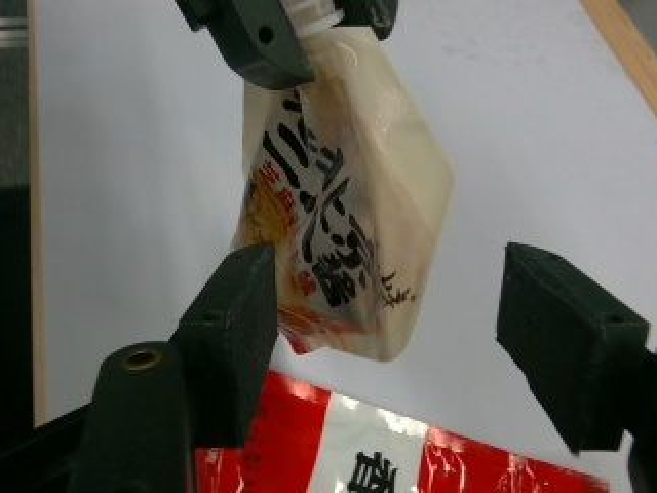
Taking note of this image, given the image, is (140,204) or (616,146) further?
(616,146)

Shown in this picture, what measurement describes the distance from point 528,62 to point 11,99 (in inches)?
44.45

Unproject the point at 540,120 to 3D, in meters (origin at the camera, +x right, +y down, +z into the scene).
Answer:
(0.180, -0.107, 0.368)

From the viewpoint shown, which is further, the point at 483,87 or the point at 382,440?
the point at 483,87

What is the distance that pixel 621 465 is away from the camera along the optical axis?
25.3 cm

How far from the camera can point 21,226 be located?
0.389 metres

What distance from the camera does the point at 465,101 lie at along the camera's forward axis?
1.194 feet

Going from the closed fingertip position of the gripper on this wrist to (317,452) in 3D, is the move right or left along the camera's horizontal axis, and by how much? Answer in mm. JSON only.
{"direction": "left", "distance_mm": 20}

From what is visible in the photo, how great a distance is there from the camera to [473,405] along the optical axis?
0.256m

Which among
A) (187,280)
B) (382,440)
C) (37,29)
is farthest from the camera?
(37,29)

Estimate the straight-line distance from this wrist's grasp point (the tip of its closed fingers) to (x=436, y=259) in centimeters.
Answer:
19.3

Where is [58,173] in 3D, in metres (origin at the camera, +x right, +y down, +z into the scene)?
(-0.166, -0.045, 0.281)

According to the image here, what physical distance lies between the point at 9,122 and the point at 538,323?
1.235 m

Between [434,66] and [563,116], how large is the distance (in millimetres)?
120

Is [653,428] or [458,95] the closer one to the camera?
[653,428]

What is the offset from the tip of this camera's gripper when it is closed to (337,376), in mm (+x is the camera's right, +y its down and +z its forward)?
(-9, 67, 141)

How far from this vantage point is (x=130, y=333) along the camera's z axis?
0.807 ft

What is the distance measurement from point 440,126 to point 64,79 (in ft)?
0.893

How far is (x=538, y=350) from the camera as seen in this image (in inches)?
3.22

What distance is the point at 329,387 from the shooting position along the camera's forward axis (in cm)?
24.9

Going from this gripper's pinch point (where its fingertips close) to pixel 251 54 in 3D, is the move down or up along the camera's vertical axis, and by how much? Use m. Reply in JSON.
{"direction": "up", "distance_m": 0.044}

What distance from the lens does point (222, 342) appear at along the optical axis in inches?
2.71

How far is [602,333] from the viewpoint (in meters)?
0.065

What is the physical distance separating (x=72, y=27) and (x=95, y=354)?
0.245 m

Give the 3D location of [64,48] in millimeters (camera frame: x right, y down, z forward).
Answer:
(-187, -141, 324)

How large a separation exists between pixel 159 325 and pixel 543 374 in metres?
0.216

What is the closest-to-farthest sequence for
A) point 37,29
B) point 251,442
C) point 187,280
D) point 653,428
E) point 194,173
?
point 653,428 → point 251,442 → point 187,280 → point 194,173 → point 37,29
